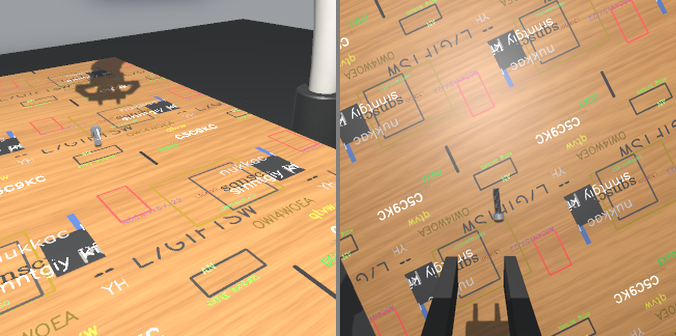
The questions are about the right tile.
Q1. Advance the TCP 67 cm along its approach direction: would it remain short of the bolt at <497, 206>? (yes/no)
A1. no

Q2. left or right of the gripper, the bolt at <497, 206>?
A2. right

